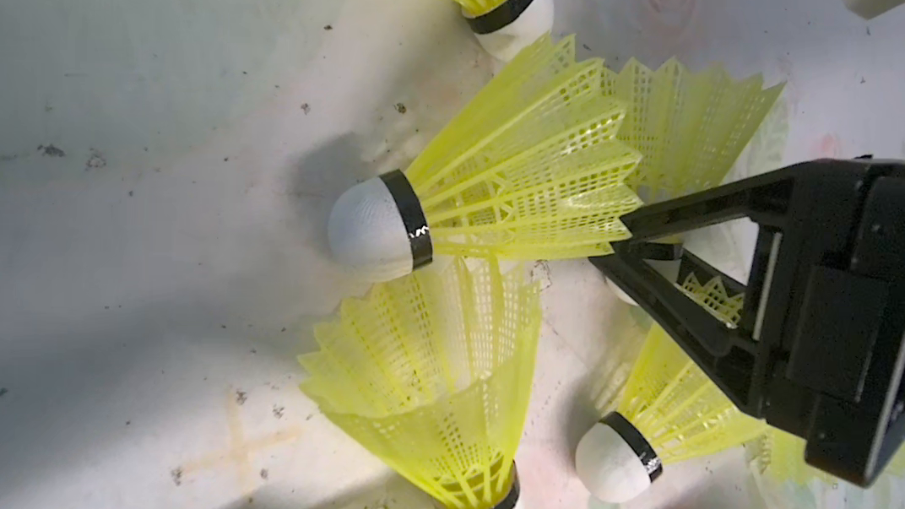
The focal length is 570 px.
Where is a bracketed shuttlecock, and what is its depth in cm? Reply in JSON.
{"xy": [464, 321], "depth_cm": 17.9}
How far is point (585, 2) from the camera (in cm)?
21.9
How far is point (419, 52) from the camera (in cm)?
18.0
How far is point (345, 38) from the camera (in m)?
0.167
